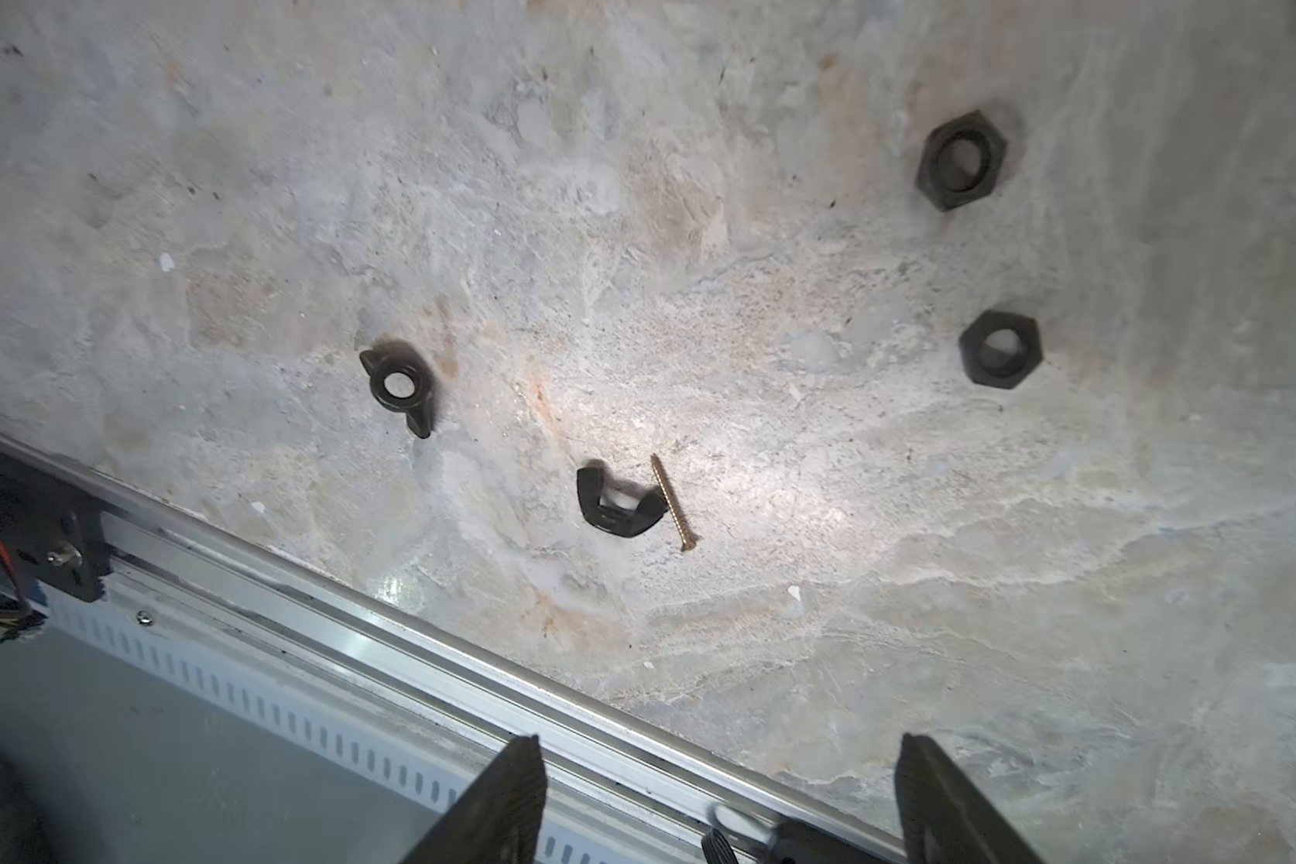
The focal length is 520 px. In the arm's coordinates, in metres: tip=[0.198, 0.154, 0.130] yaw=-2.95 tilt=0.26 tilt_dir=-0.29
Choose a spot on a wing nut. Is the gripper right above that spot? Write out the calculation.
Wing nut: pixel (616, 504)
Spot straight below the gripper: (782, 495)
Offset right in the image ≈ -0.071 m
Offset up in the image ≈ -0.009 m
Image right, in the arm's axes = (cos(yaw), sin(yaw)) = (cos(-2.95), sin(-2.95)) = (-0.982, -0.190)
Image up, in the arm's axes = (-sin(yaw), cos(yaw)) = (0.190, -0.982)
Move = offset right × image right + offset up × image up = -0.071 × (-0.982, -0.190) + (-0.009) × (0.190, -0.982) = (0.068, 0.022) m
Target = tip + move = (0.198, 0.154) + (0.068, 0.022) = (0.266, 0.176) m
Length of the move = √(0.068² + 0.022²) = 0.071 m
Lined up (within 0.02 m)? 0.071 ≥ 0.02, so no
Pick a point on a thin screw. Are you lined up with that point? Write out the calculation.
Thin screw: pixel (677, 514)
Spot straight below the gripper: (782, 495)
Offset right in the image ≈ -0.043 m
Offset up in the image ≈ -0.010 m
Image right, in the arm's axes = (cos(yaw), sin(yaw)) = (cos(-2.95), sin(-2.95)) = (-0.982, -0.190)
Image up, in the arm's axes = (-sin(yaw), cos(yaw)) = (0.190, -0.982)
Move = offset right × image right + offset up × image up = -0.043 × (-0.982, -0.190) + (-0.010) × (0.190, -0.982) = (0.040, 0.018) m
Target = tip + move = (0.198, 0.154) + (0.040, 0.018) = (0.238, 0.172) m
Length of the move = √(0.040² + 0.018²) = 0.044 m
Lined up (within 0.02 m)? 0.044 ≥ 0.02, so no
